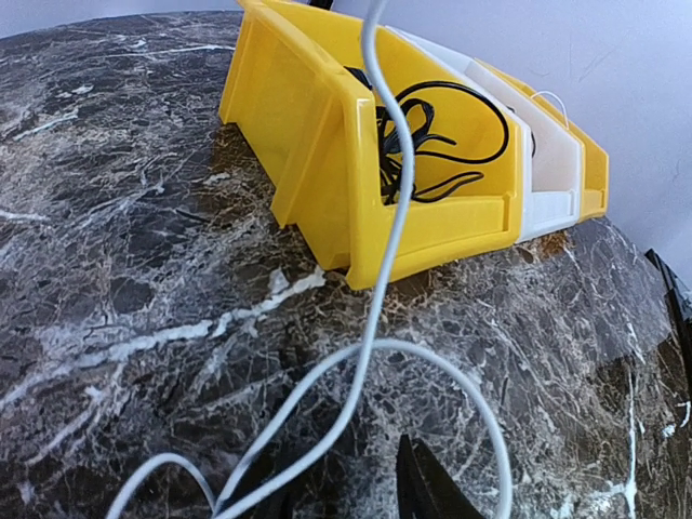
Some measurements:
Which gripper-frame move puts the fingers right at the outer yellow bin at 328,161?
Left by 0.6 cm, up by 6.6 cm and forward by 7.7 cm
